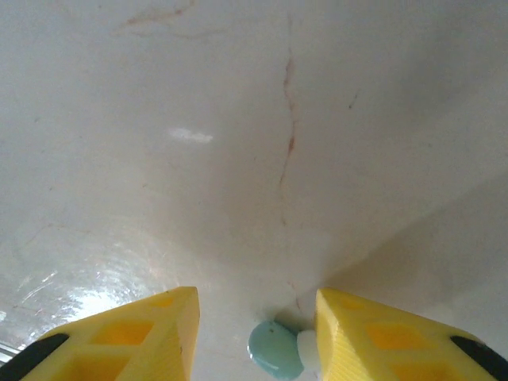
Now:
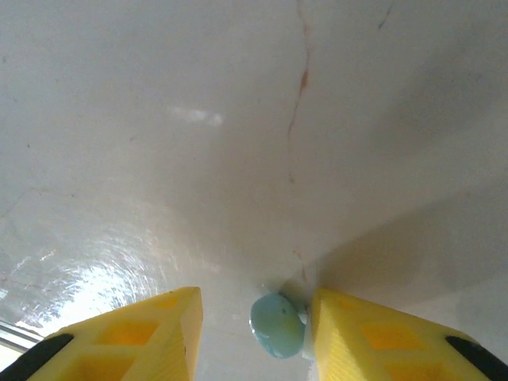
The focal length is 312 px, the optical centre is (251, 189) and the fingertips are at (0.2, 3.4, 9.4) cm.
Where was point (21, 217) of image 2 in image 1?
[37, 250]
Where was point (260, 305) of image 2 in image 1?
[258, 331]
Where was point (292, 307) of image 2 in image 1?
[289, 332]
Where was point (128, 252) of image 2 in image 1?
[136, 280]
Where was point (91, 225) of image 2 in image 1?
[103, 256]
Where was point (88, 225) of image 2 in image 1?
[100, 256]
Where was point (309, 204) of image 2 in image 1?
[300, 240]
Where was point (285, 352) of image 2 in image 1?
[283, 373]
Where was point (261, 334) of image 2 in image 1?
[259, 358]
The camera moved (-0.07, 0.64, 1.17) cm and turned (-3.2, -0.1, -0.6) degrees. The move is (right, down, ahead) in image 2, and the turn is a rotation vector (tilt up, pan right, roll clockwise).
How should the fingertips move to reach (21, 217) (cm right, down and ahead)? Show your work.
Same point in image 1: (37, 250)
Lens distortion: small
Corrected for the turn = (37, 250) rotated by (3.2, 0.1, 0.6) degrees = (39, 230)
Parallax in x = 39 - 21 = 18 px
Pixels from centre = 39 - 251 = -212 px
Depth = (focal length * move right - pixels from centre * move ahead) / parallax = (312 * (-0.07) - (-212) * 1.17) / 18 = (-21.84 - (-248.04)) / 18 = 226.2 / 18 = 12.6 cm
Right of the camera = (x - centre x) * depth / focal length = (21 - 251) * 12.6 / 312 = -9.3 cm
Down from the camera = (y - centre y) * depth / focal length = (217 - 189) * 12.6 / 312 = 1.1 cm
Offset = (right, down, depth) - fingertips = (-9.3, 1.1, 12.6) - (0.2, 3.4, 9.4) = (-9.5, -2.3, 3.2) cm
Between the fingers? no
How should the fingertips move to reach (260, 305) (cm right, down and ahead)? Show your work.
Same point in image 1: (258, 331)
Lens distortion: small
Corrected for the turn = (258, 331) rotated by (3.2, 0.1, 0.6) degrees = (257, 311)
Parallax in y = 311 - 305 = 6 px, too small to triangulate
Depth ~ 9.7 cm
Right of the camera = (x - centre x) * depth / focal length = (260 - 251) * 9.7 / 312 = 0.3 cm
Down from the camera = (y - centre y) * depth / focal length = (305 - 189) * 9.7 / 312 = 3.6 cm
Offset = (right, down, depth) - fingertips = (0.3, 3.6, 9.7) - (0.2, 3.4, 9.4) = (0.1, 0.2, 0.3) cm
Between the fingers? yes
